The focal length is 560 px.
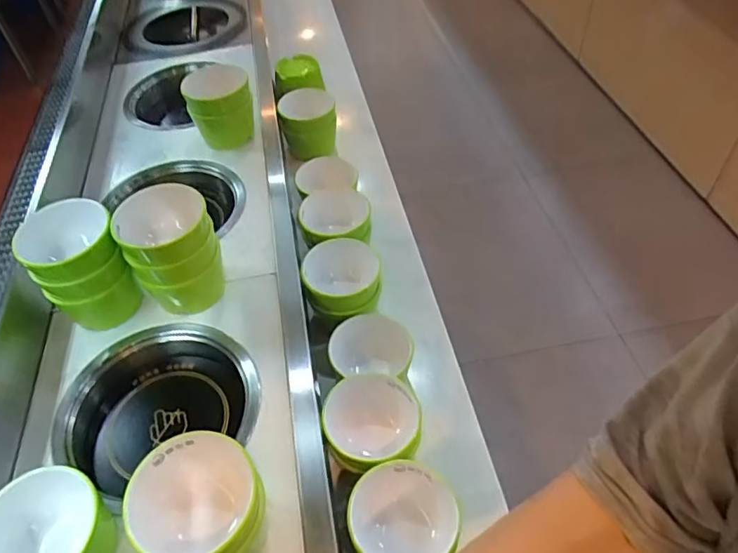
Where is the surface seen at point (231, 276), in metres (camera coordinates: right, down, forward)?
(-0.187, 0.000, 0.744)

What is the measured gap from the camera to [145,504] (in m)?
0.49

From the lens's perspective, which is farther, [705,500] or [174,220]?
[174,220]

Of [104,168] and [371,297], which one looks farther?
[104,168]

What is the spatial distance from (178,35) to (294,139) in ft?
2.73

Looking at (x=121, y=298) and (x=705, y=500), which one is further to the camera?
(x=121, y=298)

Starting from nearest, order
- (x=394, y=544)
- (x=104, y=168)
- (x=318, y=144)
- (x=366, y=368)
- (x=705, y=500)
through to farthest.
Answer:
(x=705, y=500) < (x=394, y=544) < (x=366, y=368) < (x=104, y=168) < (x=318, y=144)

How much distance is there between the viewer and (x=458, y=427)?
2.385 ft

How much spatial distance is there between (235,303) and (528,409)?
110.1 centimetres

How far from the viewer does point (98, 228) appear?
2.211ft

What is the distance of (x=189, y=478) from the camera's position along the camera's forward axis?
0.50m

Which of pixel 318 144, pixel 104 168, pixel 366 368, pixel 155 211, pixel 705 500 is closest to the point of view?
pixel 705 500

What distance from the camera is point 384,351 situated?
751 millimetres

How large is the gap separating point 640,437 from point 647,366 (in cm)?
140.5

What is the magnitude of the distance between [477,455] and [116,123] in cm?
82.9

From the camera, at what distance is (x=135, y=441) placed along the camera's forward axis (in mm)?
790

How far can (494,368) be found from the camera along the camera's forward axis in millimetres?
1602

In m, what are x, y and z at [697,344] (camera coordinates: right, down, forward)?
(0.205, 0.042, 0.358)

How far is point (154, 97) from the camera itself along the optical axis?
108.3 centimetres

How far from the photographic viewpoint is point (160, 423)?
65.2 centimetres

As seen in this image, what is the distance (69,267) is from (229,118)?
0.39 metres

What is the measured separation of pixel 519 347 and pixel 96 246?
1288mm

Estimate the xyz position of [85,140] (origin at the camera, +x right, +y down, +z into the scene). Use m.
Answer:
(-0.496, -0.239, 0.949)
